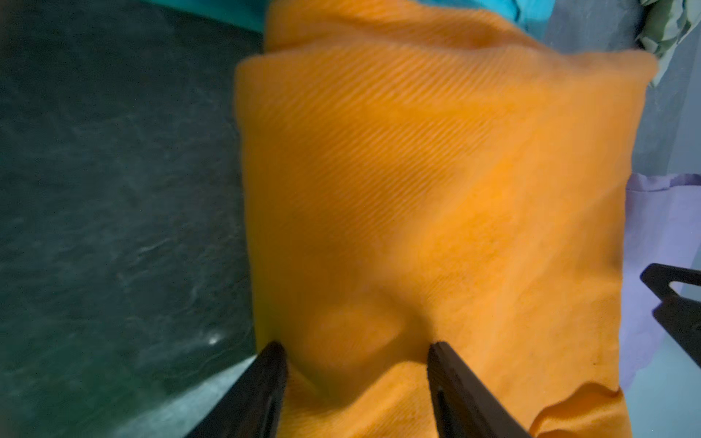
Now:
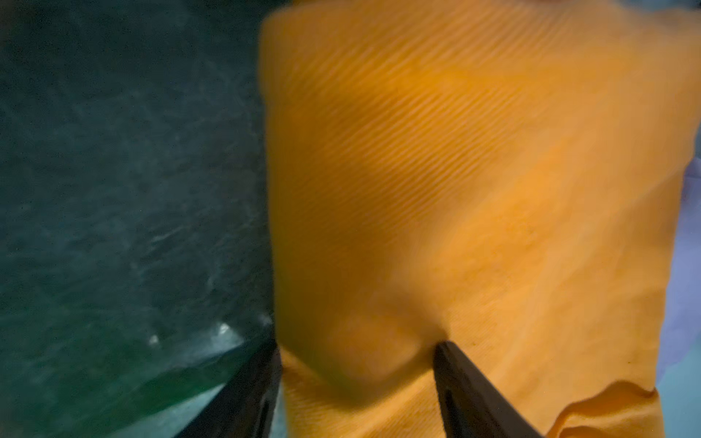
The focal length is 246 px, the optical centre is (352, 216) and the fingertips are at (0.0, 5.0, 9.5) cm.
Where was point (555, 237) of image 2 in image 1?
[511, 244]
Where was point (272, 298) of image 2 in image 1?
[251, 308]
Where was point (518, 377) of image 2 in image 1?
[491, 381]
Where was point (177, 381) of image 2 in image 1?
[156, 392]
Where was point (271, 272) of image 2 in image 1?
[250, 283]
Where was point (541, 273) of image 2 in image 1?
[502, 277]
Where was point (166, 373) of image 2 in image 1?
[147, 383]
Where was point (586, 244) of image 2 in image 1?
[544, 252]
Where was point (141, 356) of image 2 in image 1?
[122, 366]
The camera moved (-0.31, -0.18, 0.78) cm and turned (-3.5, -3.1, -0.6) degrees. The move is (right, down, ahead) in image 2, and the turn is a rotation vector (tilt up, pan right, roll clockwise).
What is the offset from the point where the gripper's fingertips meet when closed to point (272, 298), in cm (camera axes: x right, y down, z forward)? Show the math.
Same point in image 1: (251, 308)
Lens distortion: small, but non-square pixels can throw off triangulation
Estimated depth ≈ 9.1 cm
Right of the camera = (x − centre x) × depth ÷ focal length = (272 − 352) × 9.1 ÷ 246 = -3.0 cm
Down from the camera = (y − centre y) × depth ÷ focal length = (298 − 216) × 9.1 ÷ 246 = 3.0 cm
From the fingertips = (right, down, depth) − fingertips = (-3.0, 3.0, 9.1) − (0.0, 5.0, 9.5) = (-3.0, -2.0, -0.4) cm
Between the fingers? no
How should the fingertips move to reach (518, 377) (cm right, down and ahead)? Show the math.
Same point in image 1: (491, 381)
Lens distortion: small
With the camera's turn undone = (491, 381) rotated by (3.5, 3.1, 0.6) degrees = (502, 366)
Parallax in x = 502 − 518 = -16 px
Pixels from centre = 502 − 352 = 150 px
Depth = (focal length × move right − pixels from centre × move ahead) ÷ parallax = (246 × (-0.31) − 150 × 0.78) ÷ (-16) = (-76.26 − 117) ÷ (-16) = -193.26 ÷ (-16) = 12.1 cm
Right of the camera ≈ 8.2 cm
Down from the camera ≈ 7.5 cm
From the fingertips = (right, down, depth) − fingertips = (8.2, 7.5, 12.1) − (0.0, 5.0, 9.5) = (8.2, 2.5, 2.6) cm
Between the fingers? no
